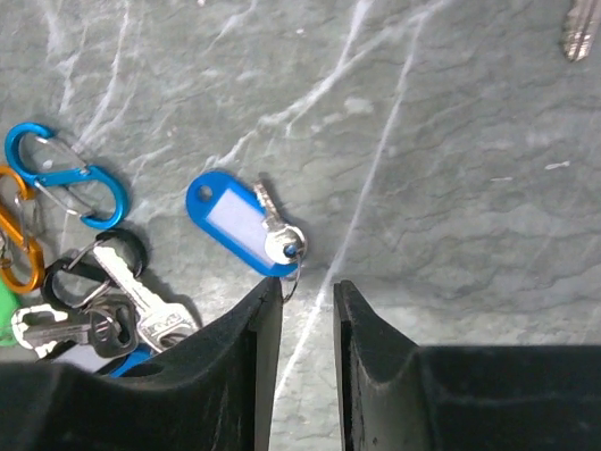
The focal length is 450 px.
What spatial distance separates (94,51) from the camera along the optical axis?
0.162m

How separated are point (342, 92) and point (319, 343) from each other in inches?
3.68

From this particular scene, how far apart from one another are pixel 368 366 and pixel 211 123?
11.3 centimetres

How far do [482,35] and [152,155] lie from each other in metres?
0.119

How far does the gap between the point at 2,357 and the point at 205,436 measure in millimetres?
200

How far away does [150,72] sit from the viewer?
15.9cm

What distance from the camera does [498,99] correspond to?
138 mm

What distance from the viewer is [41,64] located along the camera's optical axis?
0.167 metres

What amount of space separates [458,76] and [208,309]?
125 mm

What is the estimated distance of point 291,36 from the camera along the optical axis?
0.146m

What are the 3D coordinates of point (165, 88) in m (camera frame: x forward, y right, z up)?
(0.160, -0.047, 0.048)

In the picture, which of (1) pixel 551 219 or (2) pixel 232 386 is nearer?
(2) pixel 232 386

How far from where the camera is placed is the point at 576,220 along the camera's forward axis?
0.142 meters

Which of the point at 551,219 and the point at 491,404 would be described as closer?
the point at 491,404

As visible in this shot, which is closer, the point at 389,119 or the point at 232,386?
the point at 232,386

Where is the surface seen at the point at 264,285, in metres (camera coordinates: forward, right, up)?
(0.132, -0.011, -0.018)

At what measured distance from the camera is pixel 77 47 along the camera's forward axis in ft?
0.534

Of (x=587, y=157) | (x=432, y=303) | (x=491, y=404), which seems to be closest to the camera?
(x=491, y=404)

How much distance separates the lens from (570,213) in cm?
14.2

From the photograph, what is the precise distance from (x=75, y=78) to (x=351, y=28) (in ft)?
0.332

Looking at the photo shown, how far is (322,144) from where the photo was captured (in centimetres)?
15.3

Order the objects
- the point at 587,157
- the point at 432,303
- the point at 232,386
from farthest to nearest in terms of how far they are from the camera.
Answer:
1. the point at 432,303
2. the point at 587,157
3. the point at 232,386

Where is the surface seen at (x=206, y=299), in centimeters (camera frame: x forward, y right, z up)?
(17.8, -3.7, -2.9)
